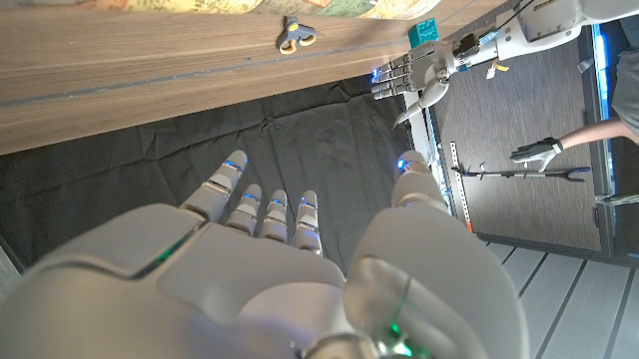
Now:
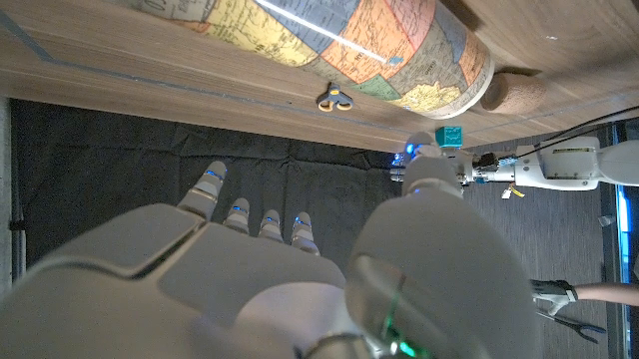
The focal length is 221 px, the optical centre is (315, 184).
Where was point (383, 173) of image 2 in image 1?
[364, 98]
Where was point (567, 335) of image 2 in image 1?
[557, 184]
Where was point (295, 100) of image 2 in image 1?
[253, 53]
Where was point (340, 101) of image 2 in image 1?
[302, 35]
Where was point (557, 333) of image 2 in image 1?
[548, 185]
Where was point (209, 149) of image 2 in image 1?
[182, 140]
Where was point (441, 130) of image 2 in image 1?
[414, 29]
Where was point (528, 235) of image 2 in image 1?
[513, 108]
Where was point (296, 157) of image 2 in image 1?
[273, 115]
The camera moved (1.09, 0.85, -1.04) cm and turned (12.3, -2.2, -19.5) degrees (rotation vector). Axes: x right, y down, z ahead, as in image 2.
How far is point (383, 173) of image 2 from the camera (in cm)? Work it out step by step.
In image 1: (364, 98)
Lens distortion: small
Corrected for the turn = (364, 98) rotated by (-12.3, 2.2, 19.5) degrees = (387, 169)
Disparity in x = 387 − 383 = 4 px, too small to triangulate
Estimated depth ≈ 113.7 cm
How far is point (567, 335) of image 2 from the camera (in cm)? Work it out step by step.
In image 1: (557, 184)
Lens distortion: small, but non-square pixels can throw off triangulation
Estimated depth ≈ 141.6 cm
